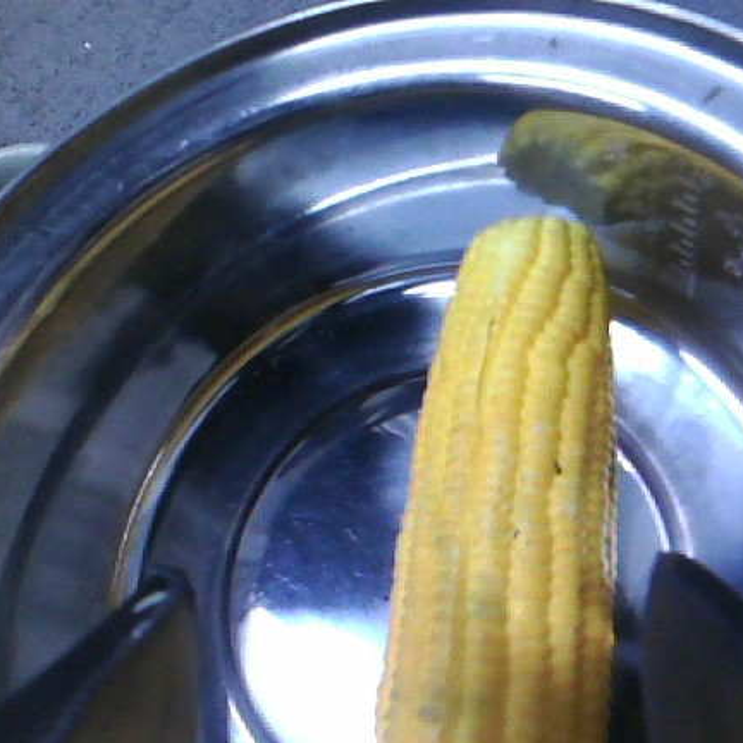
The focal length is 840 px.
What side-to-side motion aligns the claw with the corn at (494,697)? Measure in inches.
0.5 inches right.
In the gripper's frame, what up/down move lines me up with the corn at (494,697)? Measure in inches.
1.1 inches down.
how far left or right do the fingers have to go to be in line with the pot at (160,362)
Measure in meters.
0.066 meters left.
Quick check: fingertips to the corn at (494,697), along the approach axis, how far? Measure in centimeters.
1.8 centimeters.
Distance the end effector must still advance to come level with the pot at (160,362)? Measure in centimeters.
11.8 centimeters.
